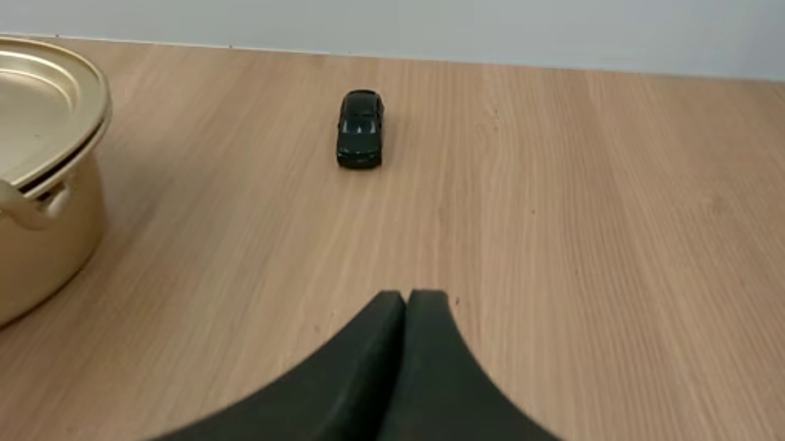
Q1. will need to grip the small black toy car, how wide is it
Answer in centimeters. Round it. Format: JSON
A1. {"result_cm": 3}

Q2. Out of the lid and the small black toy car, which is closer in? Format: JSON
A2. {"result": "lid"}

